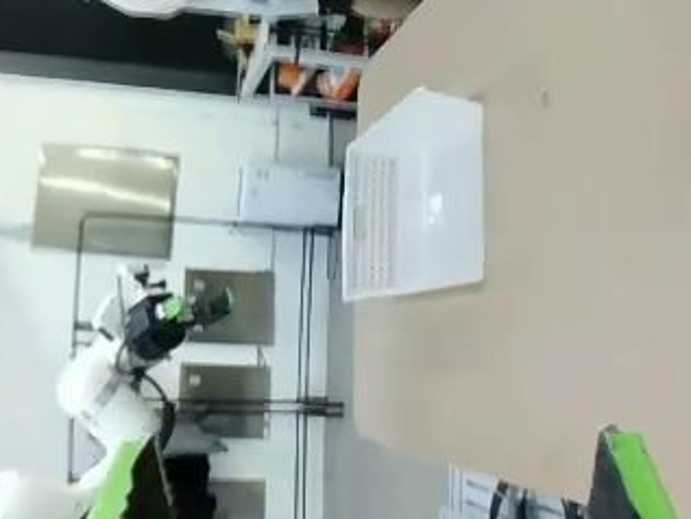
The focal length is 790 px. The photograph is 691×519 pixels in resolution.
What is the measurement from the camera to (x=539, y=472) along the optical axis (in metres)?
0.680

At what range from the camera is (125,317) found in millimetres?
1165

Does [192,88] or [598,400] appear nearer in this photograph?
[598,400]

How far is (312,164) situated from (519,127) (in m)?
3.623

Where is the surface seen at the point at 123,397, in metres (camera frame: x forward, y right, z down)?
(1.174, -0.340, 0.213)

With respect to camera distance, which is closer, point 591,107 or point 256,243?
point 591,107

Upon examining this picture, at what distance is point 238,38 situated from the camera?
343.9 centimetres

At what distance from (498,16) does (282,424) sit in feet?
11.925

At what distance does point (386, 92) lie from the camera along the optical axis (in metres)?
1.154

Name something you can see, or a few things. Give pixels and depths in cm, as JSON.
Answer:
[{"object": "basket", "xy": [415, 197], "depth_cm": 100.3}]

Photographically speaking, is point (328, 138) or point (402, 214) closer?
point (402, 214)

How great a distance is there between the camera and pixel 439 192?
3.059ft

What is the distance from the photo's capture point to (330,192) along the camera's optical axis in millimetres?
4167

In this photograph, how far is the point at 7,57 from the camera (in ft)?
12.885

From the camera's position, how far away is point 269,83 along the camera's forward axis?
145.58 inches

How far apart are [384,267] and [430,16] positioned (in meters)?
0.336

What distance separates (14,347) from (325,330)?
5.447 ft

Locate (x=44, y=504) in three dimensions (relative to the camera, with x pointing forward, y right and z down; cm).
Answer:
(103.2, -42.5, 34.8)
